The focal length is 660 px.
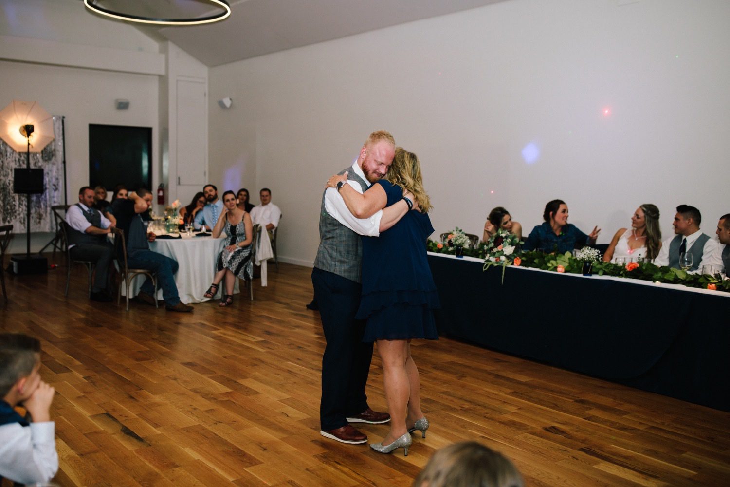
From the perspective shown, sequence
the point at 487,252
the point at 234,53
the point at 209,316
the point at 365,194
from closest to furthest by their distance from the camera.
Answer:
the point at 365,194
the point at 487,252
the point at 209,316
the point at 234,53

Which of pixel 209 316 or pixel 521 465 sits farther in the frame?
pixel 209 316

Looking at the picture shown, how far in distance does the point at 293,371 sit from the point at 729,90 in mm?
4787

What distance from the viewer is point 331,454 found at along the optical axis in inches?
140

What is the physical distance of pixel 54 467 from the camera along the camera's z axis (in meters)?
1.95

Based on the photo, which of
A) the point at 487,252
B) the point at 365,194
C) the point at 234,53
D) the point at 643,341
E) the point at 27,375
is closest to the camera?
the point at 27,375

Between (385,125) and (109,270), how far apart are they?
4459 millimetres

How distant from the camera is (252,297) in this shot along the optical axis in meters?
8.23

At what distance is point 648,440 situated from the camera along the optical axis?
3.88 meters

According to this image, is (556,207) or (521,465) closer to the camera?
(521,465)

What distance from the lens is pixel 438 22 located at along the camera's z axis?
8891 millimetres

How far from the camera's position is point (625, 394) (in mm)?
4781

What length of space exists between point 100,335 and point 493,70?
5.47 m

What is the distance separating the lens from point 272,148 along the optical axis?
12383 millimetres

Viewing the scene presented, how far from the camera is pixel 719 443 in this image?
152 inches

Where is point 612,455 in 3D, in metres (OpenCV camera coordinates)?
(1.37, 1.17, 3.64)

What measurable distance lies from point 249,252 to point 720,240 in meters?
5.08

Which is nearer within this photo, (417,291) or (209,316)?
(417,291)

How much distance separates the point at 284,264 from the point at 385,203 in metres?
8.96

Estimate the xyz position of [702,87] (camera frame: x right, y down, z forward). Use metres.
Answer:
(3.27, -1.50, 6.36)

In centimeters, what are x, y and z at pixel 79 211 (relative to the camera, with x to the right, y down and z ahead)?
(-357, -40, 822)

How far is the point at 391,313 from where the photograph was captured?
11.0 ft

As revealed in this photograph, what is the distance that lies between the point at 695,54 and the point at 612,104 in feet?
3.02
